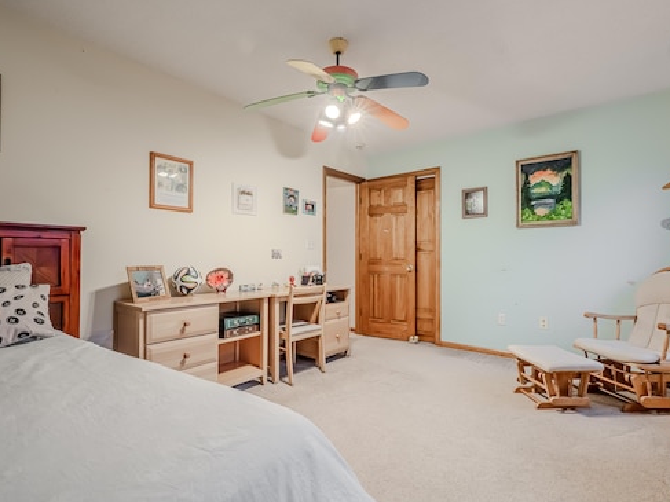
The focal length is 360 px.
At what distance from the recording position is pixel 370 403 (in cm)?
263

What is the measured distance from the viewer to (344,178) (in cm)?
476

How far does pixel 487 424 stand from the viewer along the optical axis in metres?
2.30

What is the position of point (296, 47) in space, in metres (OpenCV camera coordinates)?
(-0.26, -1.37, 2.49)

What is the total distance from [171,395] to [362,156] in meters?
4.40

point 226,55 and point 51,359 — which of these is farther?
point 226,55

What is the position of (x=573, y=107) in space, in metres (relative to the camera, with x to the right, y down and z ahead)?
(2.29, -1.37, 3.53)

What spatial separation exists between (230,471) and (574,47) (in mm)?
3145

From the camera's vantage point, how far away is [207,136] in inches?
126

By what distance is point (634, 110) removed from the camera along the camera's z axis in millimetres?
3272

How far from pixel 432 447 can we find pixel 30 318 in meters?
2.17

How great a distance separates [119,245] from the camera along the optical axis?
2.64 m

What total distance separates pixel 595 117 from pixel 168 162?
386 centimetres

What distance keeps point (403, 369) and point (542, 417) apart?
131 cm

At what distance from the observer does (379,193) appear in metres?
5.03

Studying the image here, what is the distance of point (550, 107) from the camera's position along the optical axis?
139 inches

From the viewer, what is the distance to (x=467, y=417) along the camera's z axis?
2.41 m

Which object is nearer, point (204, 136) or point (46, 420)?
point (46, 420)

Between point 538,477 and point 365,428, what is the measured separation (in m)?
0.94

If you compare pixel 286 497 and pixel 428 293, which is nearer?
pixel 286 497

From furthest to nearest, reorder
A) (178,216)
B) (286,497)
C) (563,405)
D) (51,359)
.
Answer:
(178,216) > (563,405) > (51,359) > (286,497)

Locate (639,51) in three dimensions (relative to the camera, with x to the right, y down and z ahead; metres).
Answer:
(2.11, -1.38, 2.56)

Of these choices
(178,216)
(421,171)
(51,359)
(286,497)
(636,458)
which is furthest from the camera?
(421,171)
